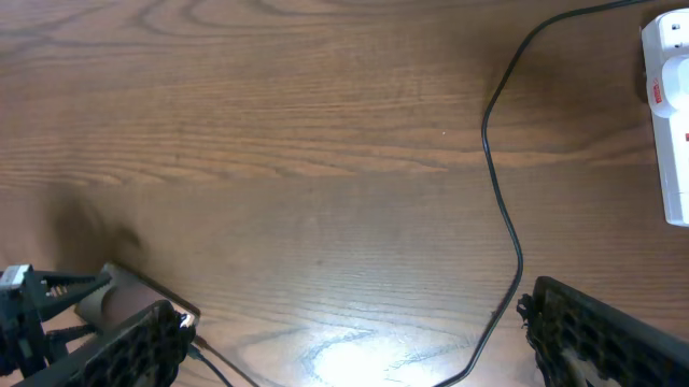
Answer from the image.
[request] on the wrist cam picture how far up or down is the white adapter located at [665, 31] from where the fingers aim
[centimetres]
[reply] 7.3 cm up
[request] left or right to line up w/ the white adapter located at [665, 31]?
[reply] Right
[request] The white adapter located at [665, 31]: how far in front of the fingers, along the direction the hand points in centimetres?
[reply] 29.3 cm
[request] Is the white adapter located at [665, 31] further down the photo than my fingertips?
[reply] No
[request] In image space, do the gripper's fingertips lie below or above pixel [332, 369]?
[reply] Above
